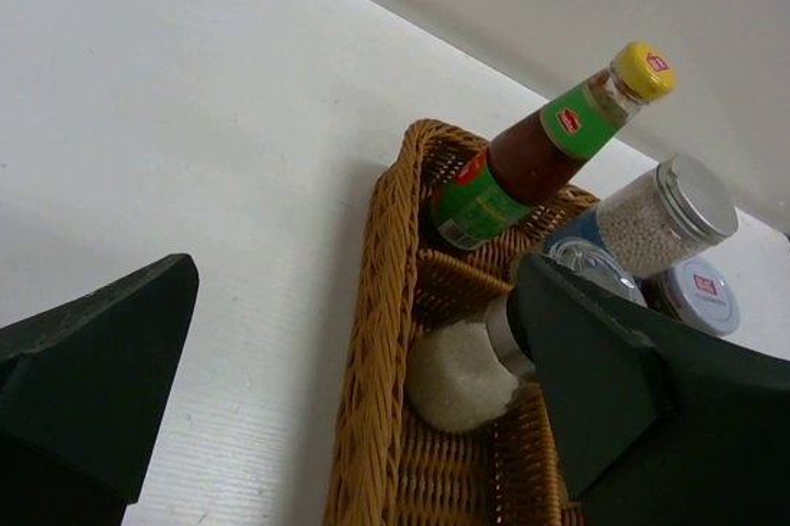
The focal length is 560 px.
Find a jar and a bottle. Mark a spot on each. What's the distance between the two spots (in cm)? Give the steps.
Jar: at (675, 211), depth ≈ 32.3 cm
Bottle: at (534, 157), depth ≈ 33.1 cm
Offset in the image plane ≈ 8.6 cm
Depth offset = 33.1 − 32.3 = 0.8 cm
Straight-line distance = √(offset in the image plane² + depth offset²) = √(8.6² + 0.8²) = 8.6 cm
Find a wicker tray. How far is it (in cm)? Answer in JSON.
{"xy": [409, 480], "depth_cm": 30.4}
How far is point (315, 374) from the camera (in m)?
0.318
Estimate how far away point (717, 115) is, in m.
0.687
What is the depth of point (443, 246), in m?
0.403
